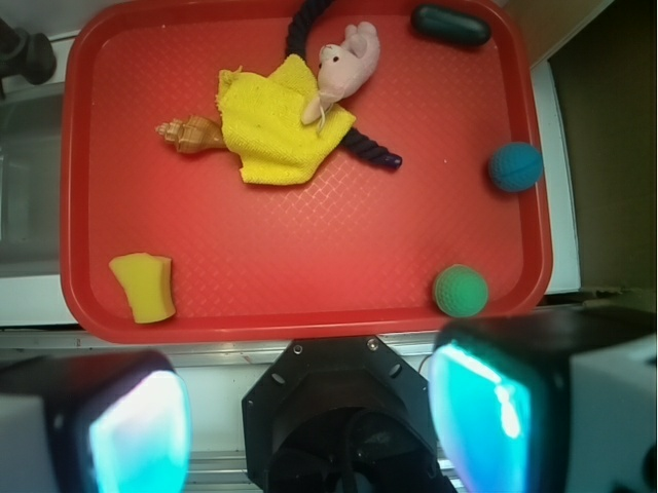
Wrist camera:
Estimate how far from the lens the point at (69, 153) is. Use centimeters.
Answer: 27.7 centimeters
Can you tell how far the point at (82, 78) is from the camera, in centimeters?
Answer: 28.9 centimeters
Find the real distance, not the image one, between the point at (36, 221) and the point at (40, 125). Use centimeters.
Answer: 9.1 centimeters
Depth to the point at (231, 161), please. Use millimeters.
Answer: 292 millimeters
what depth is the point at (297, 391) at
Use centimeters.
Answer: 24.8 centimeters
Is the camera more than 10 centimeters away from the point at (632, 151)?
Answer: yep
